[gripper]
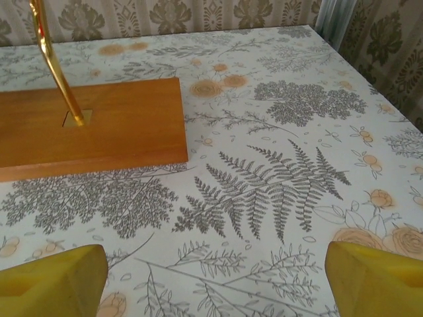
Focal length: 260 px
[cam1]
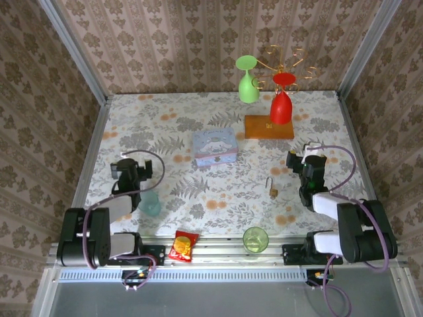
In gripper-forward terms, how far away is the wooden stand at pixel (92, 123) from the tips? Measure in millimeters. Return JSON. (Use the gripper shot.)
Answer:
{"result_mm": 175}
